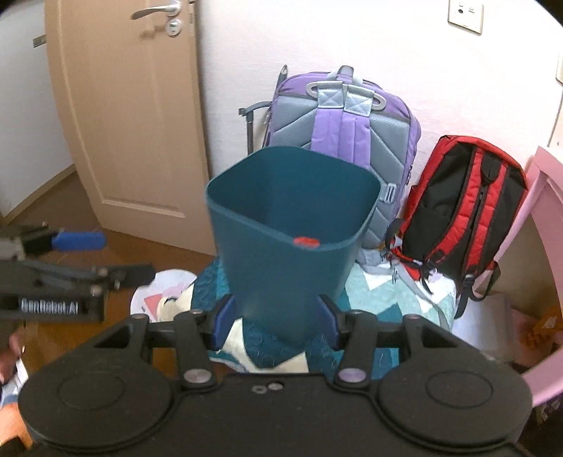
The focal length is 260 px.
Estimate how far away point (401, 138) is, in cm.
42.4
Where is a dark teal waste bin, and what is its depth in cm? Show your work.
Location: (280, 195)
Opposite edges: (243, 317), (310, 151)
Size in the image = √((310 - 243)² + (317 - 151)²) = 179 px
Physical size ≈ 34.4 cm
Distance from the camera = focal length · physical size / size in the image = 260 · 34.4 / 179 = 50.0 cm
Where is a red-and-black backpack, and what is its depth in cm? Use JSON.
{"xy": [464, 204], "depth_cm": 47.7}
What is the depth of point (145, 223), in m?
1.13
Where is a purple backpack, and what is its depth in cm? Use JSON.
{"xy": [339, 115], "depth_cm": 43.7}
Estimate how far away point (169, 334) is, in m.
0.09
